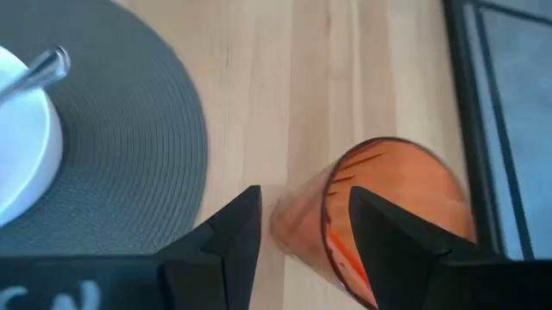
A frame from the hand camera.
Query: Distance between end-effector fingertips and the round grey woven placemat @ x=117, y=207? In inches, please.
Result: 9.6
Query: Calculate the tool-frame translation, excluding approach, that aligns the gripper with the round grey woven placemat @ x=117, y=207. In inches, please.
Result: 6.7 to the left / 3.7 down
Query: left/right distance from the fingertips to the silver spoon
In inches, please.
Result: 8.3 to the left
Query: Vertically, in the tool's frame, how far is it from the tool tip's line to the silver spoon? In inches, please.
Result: 1.4 up
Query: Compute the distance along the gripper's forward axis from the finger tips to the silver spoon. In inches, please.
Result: 6.2
